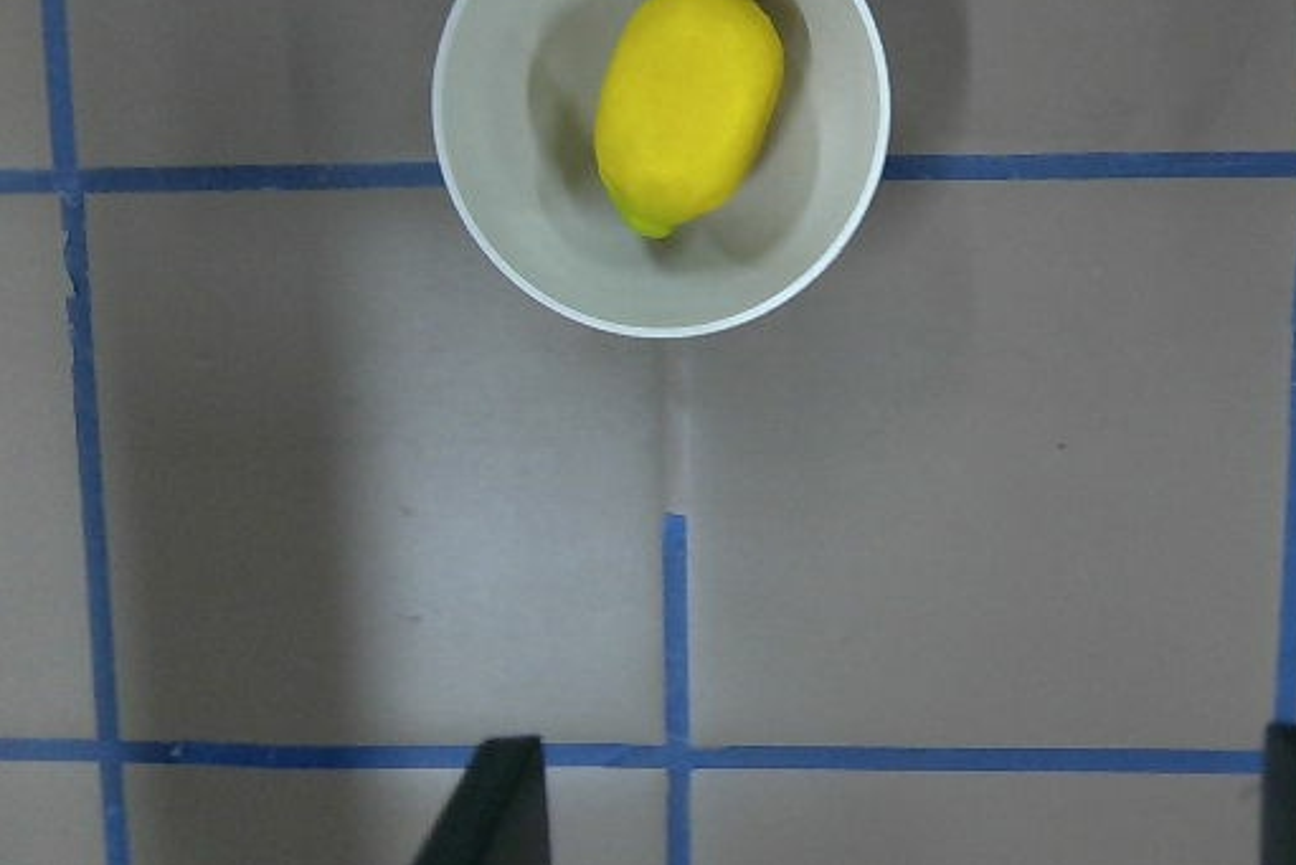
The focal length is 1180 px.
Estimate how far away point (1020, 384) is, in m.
0.462
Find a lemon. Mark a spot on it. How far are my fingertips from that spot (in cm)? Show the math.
Where the fingertips would meet: at (895, 757), depth ≈ 16.0 cm
Lemon: at (693, 72), depth ≈ 39.8 cm
Forward = object depth − fingertip depth = 39.8 − 16.0 = 23.8 cm
Right of the fingertips ≈ -5.1 cm
Down from the fingertips ≈ -14.5 cm
Total distance = √(forward² + right² + down²) = √(23.8² + (-5.1)² + (-14.5)²) = 28.3 cm
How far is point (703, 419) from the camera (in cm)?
46.9
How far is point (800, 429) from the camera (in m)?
0.468
